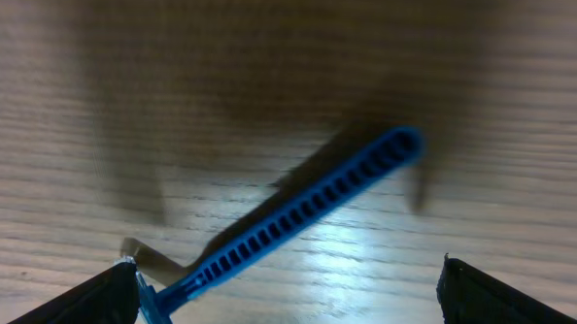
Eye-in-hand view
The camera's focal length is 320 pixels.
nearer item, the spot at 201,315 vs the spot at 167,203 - The spot at 167,203
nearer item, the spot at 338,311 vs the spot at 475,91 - The spot at 475,91
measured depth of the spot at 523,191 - 11 cm
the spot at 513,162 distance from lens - 10 cm
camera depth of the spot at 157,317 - 11 cm
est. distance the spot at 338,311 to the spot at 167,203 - 8 cm
